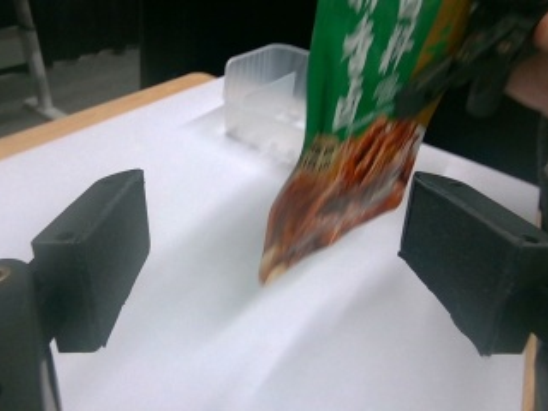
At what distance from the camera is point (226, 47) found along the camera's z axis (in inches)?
45.14

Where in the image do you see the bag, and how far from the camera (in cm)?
(351,154), 21.9 cm

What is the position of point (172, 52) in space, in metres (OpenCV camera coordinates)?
(-0.365, -0.548, 1.306)

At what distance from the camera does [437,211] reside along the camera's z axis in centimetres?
9.4

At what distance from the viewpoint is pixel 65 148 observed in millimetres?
409

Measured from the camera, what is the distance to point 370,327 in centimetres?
29.4

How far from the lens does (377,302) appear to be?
315 mm

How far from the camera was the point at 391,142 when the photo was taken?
0.246 meters

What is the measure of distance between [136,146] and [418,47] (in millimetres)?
331

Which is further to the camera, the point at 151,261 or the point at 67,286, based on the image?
the point at 151,261

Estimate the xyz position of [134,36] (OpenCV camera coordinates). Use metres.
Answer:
(-0.935, -1.129, 2.426)

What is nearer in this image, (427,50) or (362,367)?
(427,50)

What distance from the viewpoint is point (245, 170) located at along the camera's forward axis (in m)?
0.434

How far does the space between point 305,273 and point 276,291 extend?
36 mm

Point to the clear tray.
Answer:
(266,103)

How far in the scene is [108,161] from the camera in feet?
1.321

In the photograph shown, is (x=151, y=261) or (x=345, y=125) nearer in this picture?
(x=345, y=125)

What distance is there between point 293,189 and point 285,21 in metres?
0.910

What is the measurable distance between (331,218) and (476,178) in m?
0.335
